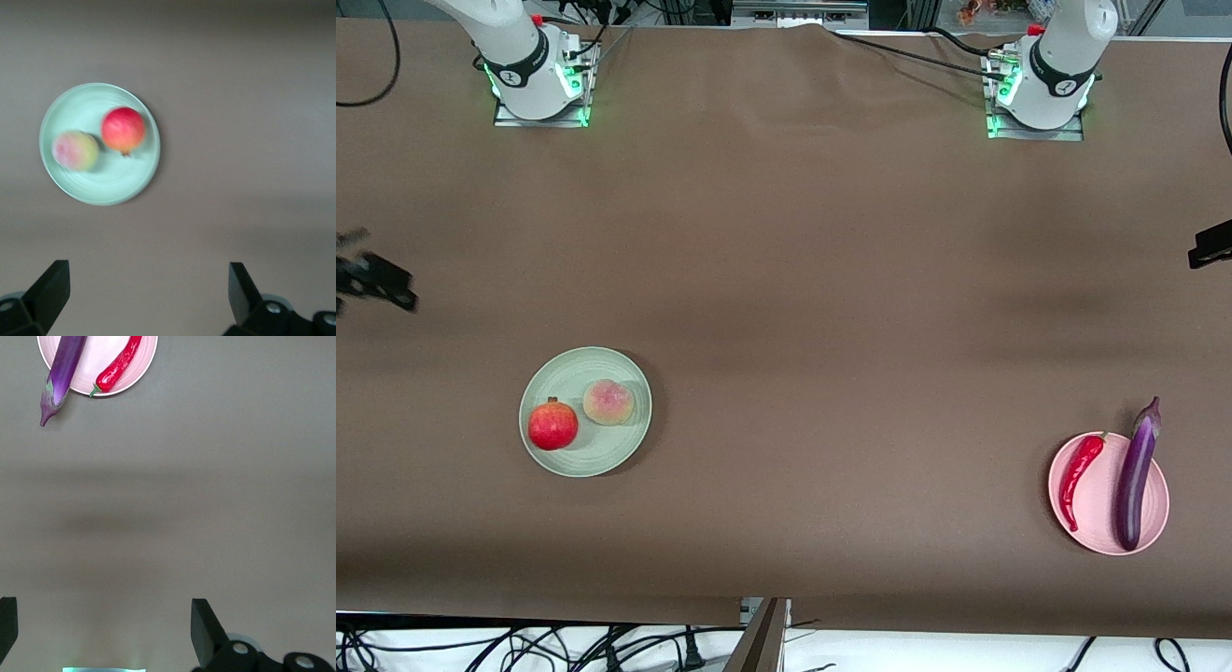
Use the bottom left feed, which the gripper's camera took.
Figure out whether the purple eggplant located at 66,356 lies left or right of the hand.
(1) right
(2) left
(2)
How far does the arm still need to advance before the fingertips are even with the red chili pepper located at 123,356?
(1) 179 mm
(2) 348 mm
(2)
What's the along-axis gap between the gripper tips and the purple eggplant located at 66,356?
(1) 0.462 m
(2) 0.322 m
(2)
